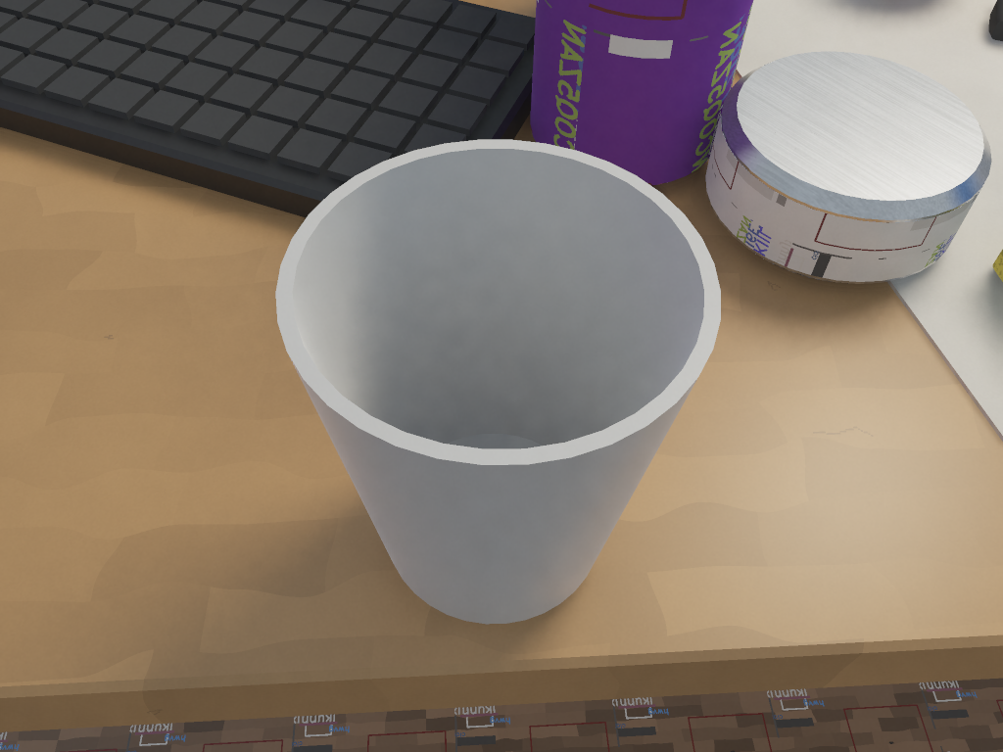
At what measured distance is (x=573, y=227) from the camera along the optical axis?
198 mm

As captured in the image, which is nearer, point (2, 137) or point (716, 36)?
point (716, 36)

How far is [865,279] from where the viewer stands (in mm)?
285

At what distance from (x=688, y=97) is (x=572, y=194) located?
0.116 m

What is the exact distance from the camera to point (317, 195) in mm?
297

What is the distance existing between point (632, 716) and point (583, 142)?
749 millimetres

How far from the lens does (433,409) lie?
9.32 inches

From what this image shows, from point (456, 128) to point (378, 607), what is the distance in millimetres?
171

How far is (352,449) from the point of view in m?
0.159

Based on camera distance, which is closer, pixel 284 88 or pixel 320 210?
pixel 320 210

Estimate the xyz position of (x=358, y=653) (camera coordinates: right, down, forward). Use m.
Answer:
(-0.034, 0.066, 0.216)

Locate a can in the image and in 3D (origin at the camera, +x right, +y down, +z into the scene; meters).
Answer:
[845, 166], at (0.104, -0.063, 0.274)

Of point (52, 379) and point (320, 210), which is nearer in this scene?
point (320, 210)

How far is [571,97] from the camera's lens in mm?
295

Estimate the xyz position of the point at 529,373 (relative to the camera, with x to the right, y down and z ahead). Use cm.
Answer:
(0.7, -0.1, 23.3)

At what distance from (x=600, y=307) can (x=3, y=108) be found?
9.70 inches

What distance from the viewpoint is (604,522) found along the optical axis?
184 millimetres

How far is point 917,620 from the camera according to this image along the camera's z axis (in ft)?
0.735
